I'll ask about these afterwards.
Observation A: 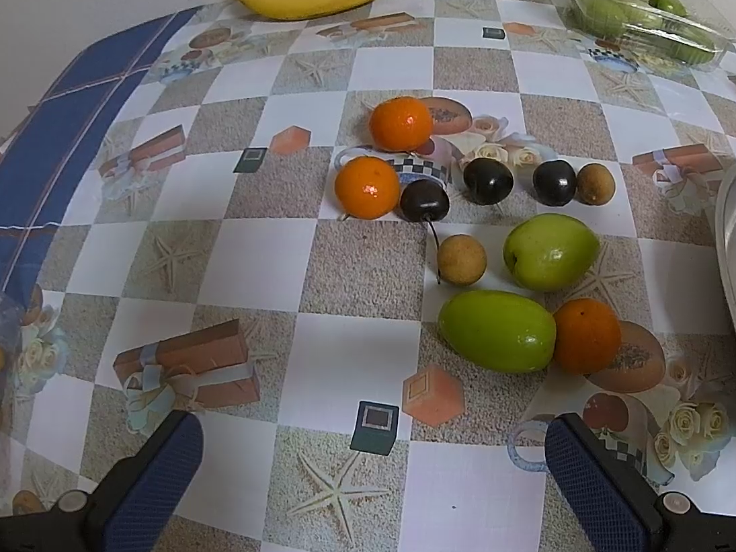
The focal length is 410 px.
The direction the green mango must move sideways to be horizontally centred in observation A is left.
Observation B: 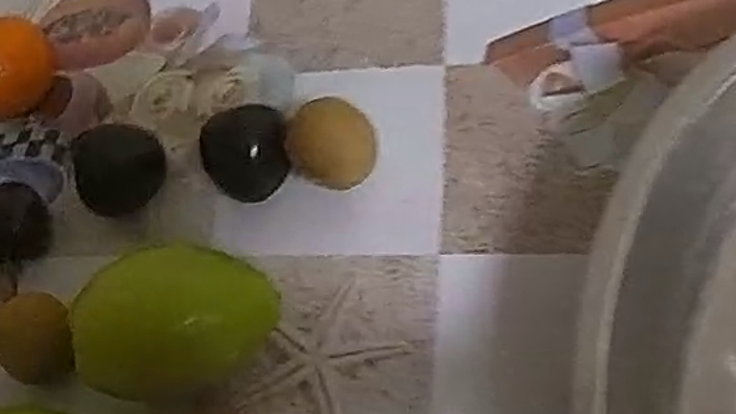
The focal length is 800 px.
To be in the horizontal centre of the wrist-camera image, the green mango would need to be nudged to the right.
